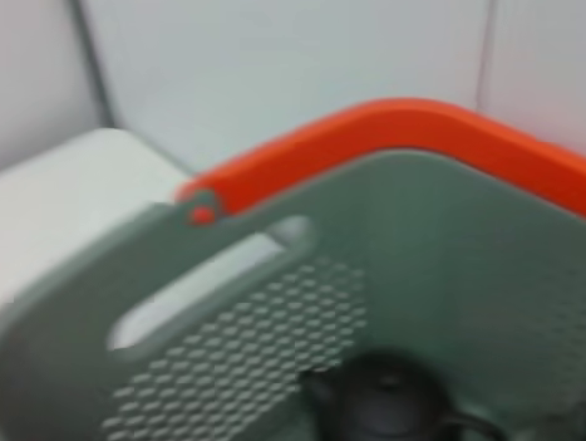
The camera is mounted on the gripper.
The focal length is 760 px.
Q1. Length of the straight line joining the teapot at pixel (x=384, y=420) and the storage bin at pixel (x=208, y=315)?
A1. I get 11.4 centimeters.

Q2. The teapot at pixel (x=384, y=420) is less than 97 centimeters from camera, true?
A2. Yes.

Q3. From the camera, how far is the storage bin at pixel (x=208, y=315)?
A3. It's about 36.7 centimeters away.

Q4. What distance is there between the spot at (x=271, y=410) and the spot at (x=255, y=375)?
A4. About 3.5 centimeters.

Q5. distance camera the spot at (x=109, y=16)
A5. Roughly 62.9 centimeters from the viewpoint.

Q6. Any idea how far the spot at (x=109, y=16) is from the spot at (x=88, y=171)?
A6. I'd say 13.2 centimeters.

Q7. What's the extra depth of the spot at (x=271, y=410) beyond the spot at (x=21, y=308)?
A7. 15.3 centimeters behind.

